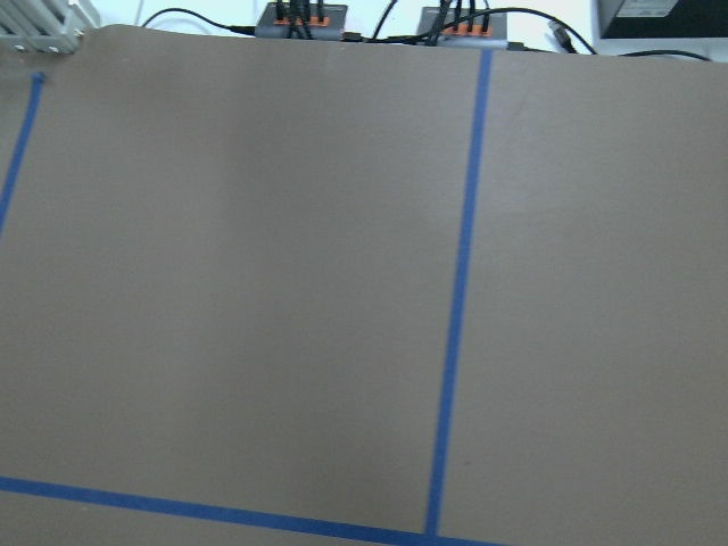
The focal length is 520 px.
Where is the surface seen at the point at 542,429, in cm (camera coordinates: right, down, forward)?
(13.3, 11.8, 39.2)

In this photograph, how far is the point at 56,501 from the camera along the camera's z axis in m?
0.40

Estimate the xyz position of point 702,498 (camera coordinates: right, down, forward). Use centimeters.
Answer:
(24.4, 16.5, 37.7)

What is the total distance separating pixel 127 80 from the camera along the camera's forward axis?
482mm

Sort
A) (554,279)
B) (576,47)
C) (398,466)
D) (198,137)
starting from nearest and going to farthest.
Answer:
(398,466) < (554,279) < (198,137) < (576,47)

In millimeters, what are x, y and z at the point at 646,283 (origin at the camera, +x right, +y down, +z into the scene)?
(222, 10, 413)

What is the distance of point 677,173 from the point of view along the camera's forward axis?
0.43 meters

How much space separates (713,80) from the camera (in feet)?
1.48

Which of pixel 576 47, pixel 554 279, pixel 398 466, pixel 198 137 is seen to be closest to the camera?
pixel 398 466

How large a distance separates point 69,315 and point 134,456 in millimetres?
128

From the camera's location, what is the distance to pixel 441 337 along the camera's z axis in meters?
0.41

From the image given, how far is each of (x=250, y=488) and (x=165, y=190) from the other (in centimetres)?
25.6

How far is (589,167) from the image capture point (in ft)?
1.44

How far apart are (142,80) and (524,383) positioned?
42.6 cm

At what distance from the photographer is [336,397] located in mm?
406

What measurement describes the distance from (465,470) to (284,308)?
18.6 cm

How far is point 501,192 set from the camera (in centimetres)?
43.8

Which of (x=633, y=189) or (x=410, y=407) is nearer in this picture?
(x=410, y=407)

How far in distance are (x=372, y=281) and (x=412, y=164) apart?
10.8cm

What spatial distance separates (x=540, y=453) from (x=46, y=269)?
425 mm

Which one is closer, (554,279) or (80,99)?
(554,279)

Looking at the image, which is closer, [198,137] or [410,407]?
[410,407]

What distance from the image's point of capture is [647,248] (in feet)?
1.38
